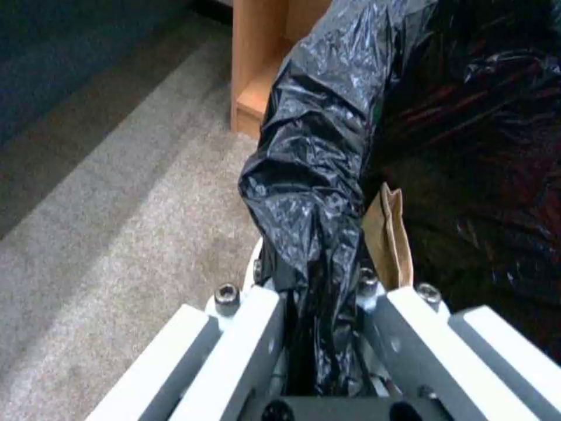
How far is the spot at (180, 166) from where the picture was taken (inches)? 23.7
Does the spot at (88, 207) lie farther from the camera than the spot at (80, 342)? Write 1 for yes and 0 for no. 1
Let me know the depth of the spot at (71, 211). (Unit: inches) 20.0
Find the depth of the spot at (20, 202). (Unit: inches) 19.9
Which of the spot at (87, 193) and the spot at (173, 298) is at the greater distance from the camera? spot at (87, 193)
